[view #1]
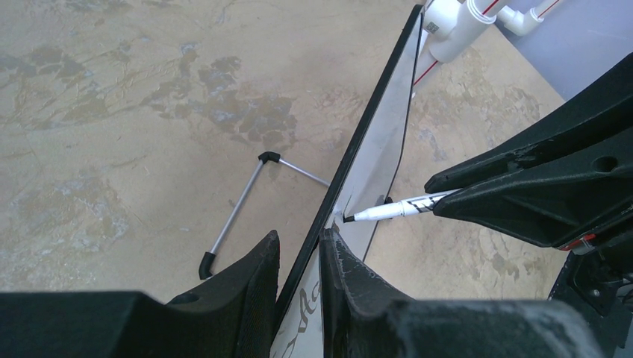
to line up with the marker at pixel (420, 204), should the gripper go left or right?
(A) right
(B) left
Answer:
A
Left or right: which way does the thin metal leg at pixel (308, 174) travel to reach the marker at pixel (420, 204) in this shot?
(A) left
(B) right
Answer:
B
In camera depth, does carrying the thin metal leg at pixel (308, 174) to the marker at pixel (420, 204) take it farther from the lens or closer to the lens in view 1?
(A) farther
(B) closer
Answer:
B
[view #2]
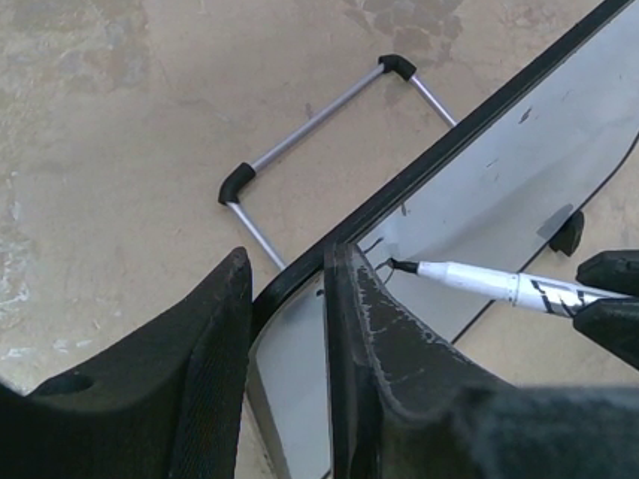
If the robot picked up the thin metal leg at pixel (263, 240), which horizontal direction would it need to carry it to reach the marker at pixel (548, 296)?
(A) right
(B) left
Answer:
A
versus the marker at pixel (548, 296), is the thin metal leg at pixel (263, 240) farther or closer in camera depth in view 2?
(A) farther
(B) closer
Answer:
A
